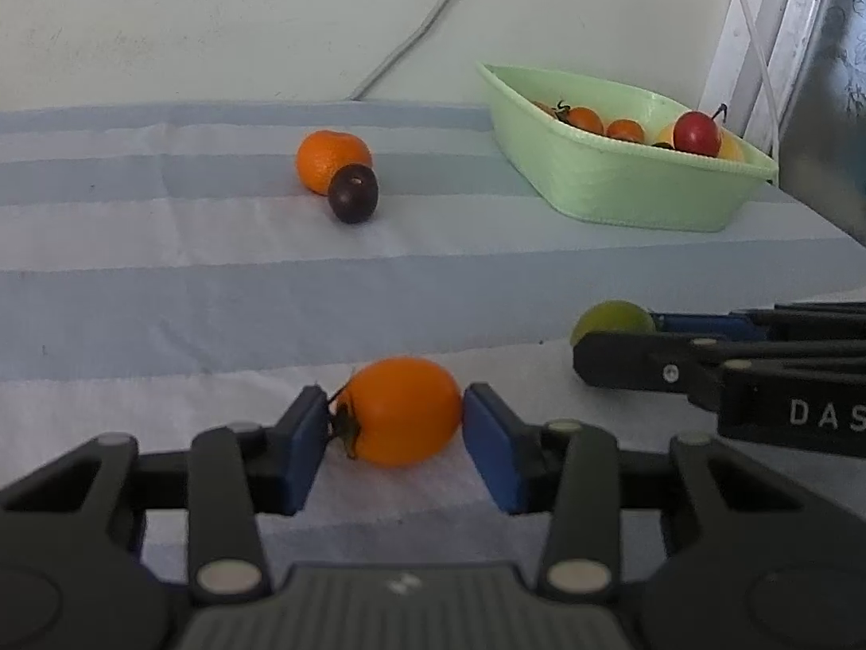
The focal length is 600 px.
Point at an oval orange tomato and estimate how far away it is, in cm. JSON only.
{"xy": [402, 413], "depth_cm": 14.6}
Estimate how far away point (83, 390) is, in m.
0.162
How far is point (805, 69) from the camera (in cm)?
53.0
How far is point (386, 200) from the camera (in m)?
0.302
